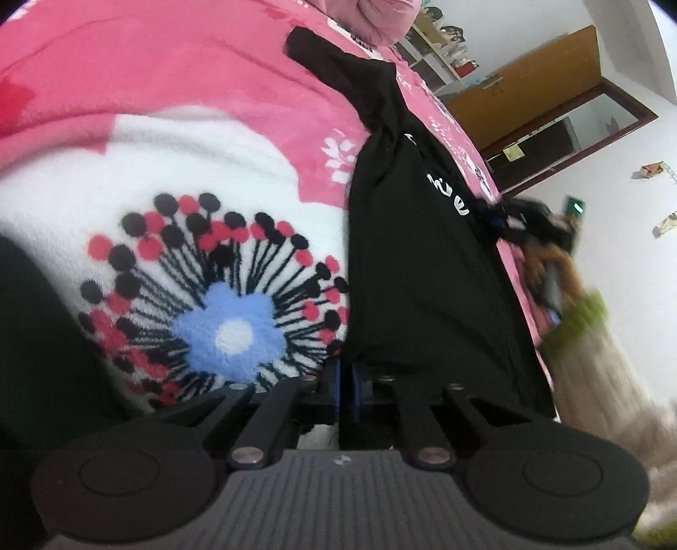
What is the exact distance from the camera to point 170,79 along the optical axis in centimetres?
12.8

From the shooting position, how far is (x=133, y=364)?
99mm

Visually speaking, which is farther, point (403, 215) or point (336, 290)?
point (403, 215)

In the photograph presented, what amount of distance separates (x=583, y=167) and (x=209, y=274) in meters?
2.511

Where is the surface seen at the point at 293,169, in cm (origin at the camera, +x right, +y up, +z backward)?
(-2.9, 7.3, -17.9)

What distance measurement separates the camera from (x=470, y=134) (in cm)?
233.8

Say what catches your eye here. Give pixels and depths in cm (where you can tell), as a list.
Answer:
- wooden door [528,85]: 179.6 cm
- pink floral blanket [190,85]: 13.9 cm
- black t-shirt [423,270]

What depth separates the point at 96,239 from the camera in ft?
0.289

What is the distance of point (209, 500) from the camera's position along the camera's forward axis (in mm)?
46

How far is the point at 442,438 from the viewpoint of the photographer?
0.065 metres

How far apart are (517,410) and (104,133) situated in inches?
7.03

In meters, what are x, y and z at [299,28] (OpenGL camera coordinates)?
(-0.056, 0.345, -0.308)

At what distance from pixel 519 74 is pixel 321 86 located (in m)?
2.457

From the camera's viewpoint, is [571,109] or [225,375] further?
[571,109]

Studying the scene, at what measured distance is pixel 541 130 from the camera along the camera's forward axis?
245.7 cm

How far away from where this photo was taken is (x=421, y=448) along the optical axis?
2.46 inches

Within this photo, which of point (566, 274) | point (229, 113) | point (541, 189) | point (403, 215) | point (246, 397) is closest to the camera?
point (246, 397)

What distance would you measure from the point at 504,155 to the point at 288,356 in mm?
3567
